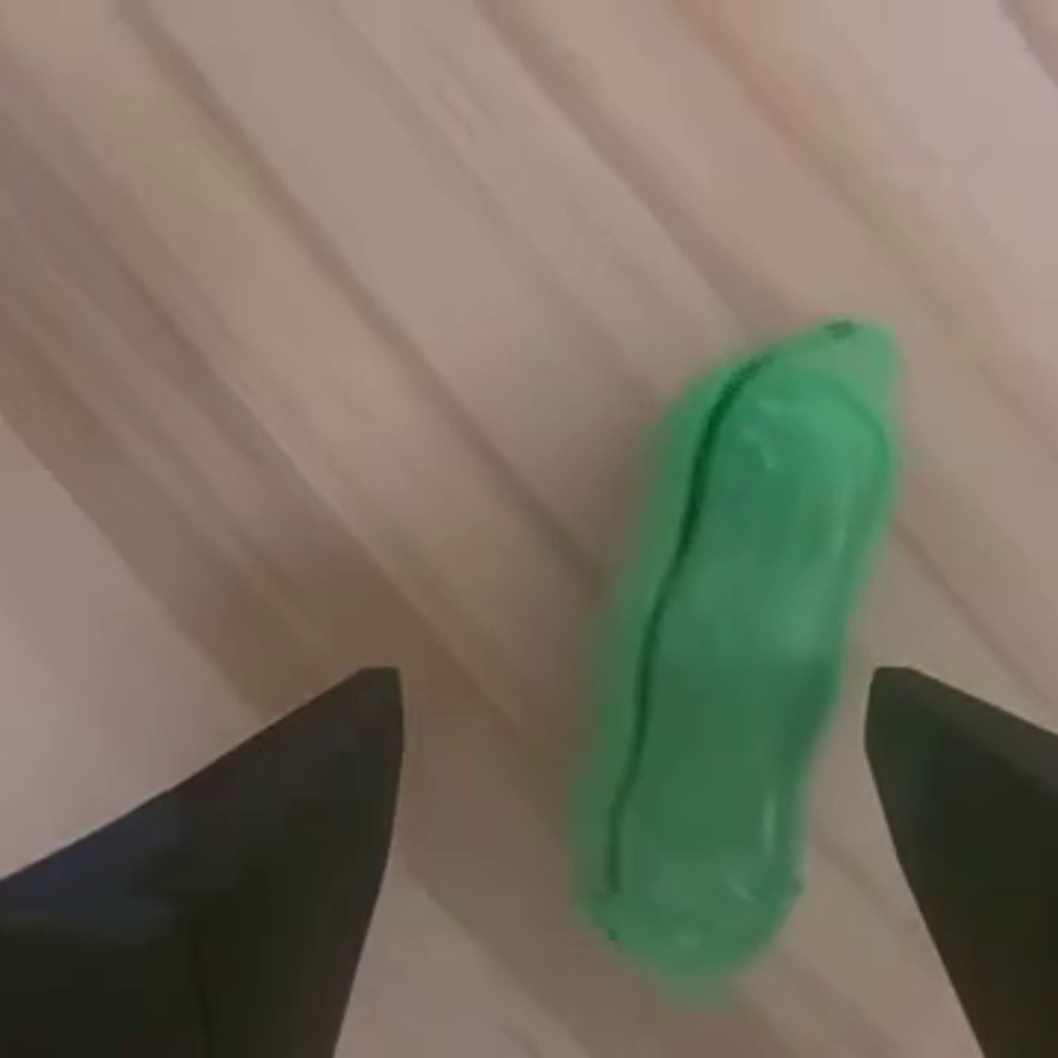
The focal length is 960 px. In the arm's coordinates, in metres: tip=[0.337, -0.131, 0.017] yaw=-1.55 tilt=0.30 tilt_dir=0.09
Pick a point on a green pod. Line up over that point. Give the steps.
Green pod: pixel (739, 653)
Where the gripper would land: (647, 681)
Error right in the picture ≈ 0.010 m
Error up in the picture ≈ 0.004 m
Picture right, in the arm's axes = (cos(yaw), sin(yaw)) = (cos(-1.55), sin(-1.55)) = (0.021, -1.000)
Picture up, in the arm's axes = (-sin(yaw), cos(yaw)) = (1.000, 0.021)
Move = error right × picture right + error up × picture up = 0.010 × (0.021, -1.000) + 0.004 × (1.000, 0.021) = (0.004, -0.010) m
Goal = tip + move = (0.337, -0.131) + (0.004, -0.010) = (0.341, -0.141) m
Length of the move = √(0.004² + (-0.010)²) = 0.011 m
Lined up already (within 0.02 m)? 0.011 < 0.02, so yes
